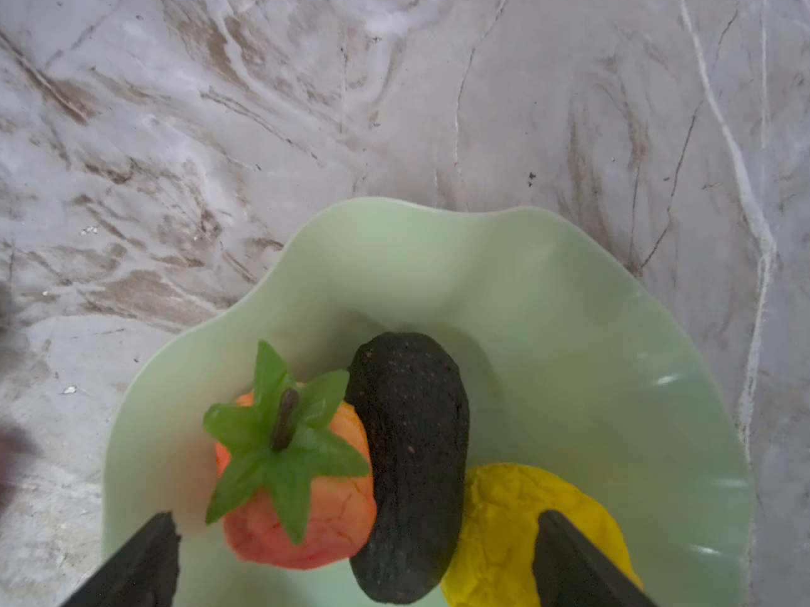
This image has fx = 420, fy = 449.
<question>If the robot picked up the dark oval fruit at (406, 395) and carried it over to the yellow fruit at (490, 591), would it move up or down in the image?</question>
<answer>down</answer>
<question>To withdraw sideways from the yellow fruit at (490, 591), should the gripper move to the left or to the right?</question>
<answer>left</answer>
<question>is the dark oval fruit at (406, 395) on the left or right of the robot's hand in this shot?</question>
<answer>right</answer>
